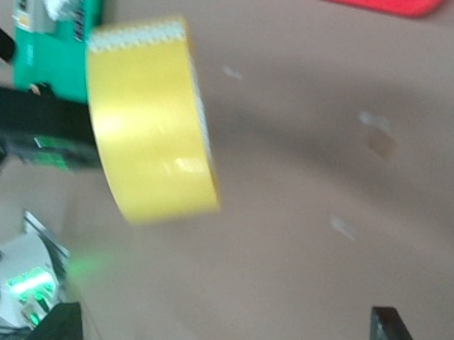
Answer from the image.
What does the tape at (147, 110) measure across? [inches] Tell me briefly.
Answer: Around 2.2 inches across.
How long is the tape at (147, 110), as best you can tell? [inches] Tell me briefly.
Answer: Maybe 4.3 inches.
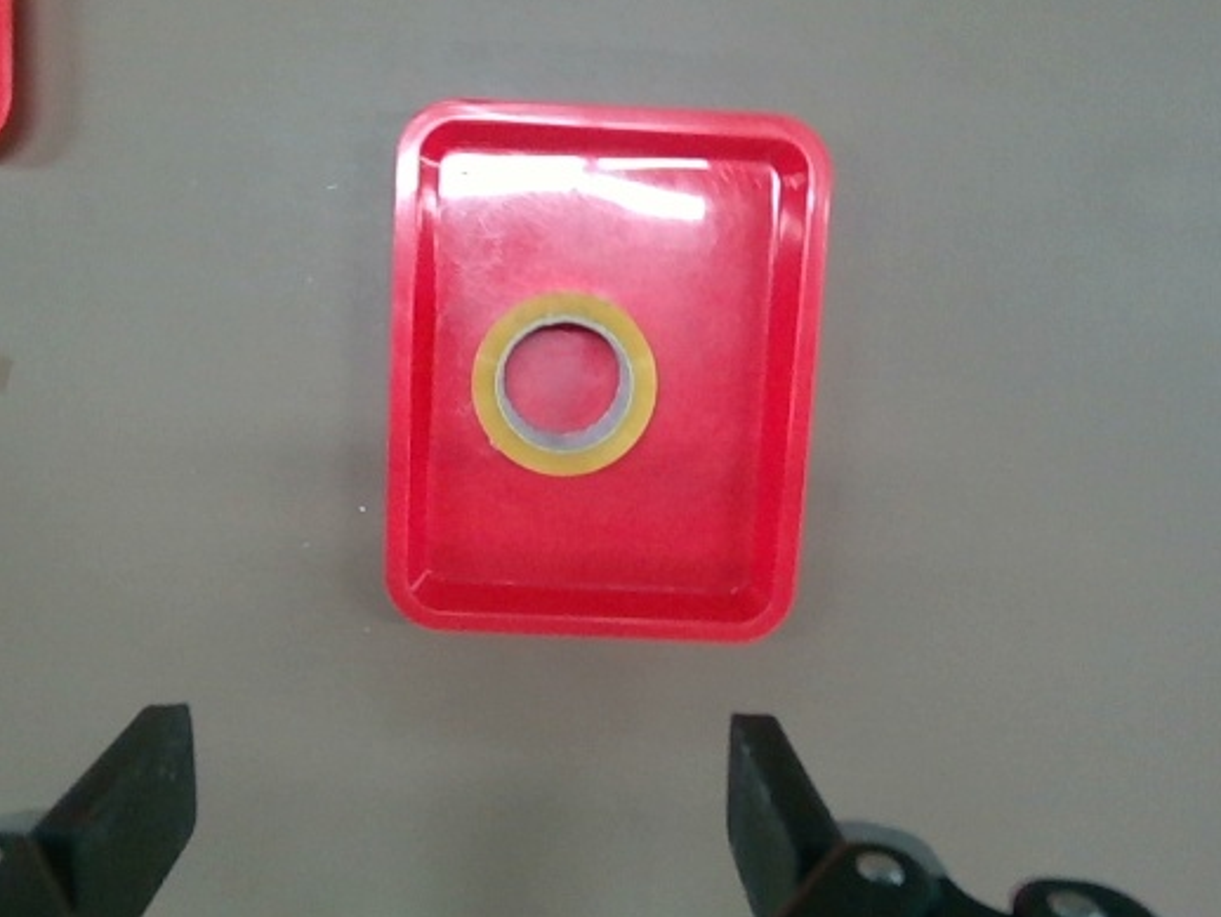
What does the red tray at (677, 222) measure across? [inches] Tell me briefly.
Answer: Around 10.4 inches across.
